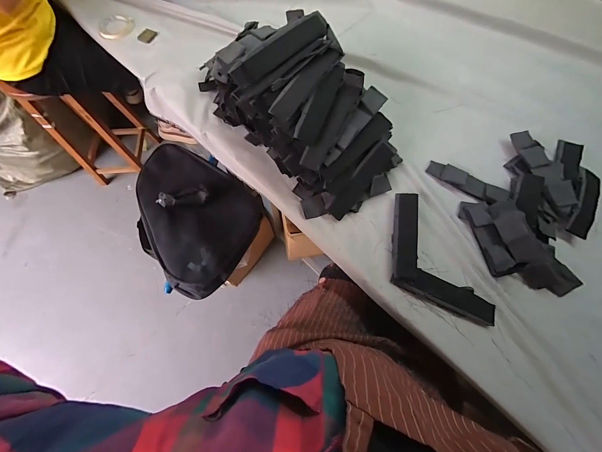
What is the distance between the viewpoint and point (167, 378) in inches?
45.80

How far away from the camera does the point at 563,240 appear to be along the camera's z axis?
1.862 ft

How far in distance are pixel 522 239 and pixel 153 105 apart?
3.082 feet

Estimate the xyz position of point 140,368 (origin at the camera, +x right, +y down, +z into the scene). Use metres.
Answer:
(-0.668, 0.593, 1.122)

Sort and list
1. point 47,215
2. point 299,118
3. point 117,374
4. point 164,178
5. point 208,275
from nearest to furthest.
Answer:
1. point 299,118
2. point 208,275
3. point 164,178
4. point 117,374
5. point 47,215

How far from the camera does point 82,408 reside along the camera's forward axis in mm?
215

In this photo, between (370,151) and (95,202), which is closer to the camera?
(370,151)

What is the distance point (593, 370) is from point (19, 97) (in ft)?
5.756

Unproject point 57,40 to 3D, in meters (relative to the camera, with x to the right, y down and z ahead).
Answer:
(-0.737, -0.559, 0.817)

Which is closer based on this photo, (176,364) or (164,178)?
(164,178)

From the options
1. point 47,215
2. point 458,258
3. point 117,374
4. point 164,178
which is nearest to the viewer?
point 458,258

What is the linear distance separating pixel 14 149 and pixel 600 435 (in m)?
2.076

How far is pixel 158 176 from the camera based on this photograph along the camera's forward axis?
943 millimetres

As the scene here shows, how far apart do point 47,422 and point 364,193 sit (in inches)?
21.45

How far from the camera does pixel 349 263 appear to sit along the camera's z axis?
1.858 feet

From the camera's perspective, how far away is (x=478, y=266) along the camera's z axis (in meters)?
0.552

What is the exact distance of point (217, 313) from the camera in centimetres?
127.0

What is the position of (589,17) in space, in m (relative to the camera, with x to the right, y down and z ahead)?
(0.838, -0.604, 0.786)

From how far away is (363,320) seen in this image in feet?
1.942

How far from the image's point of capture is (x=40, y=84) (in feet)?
2.790

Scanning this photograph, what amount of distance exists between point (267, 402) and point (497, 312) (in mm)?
512

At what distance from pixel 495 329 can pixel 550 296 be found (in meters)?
0.140

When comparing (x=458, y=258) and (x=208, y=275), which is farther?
(x=208, y=275)
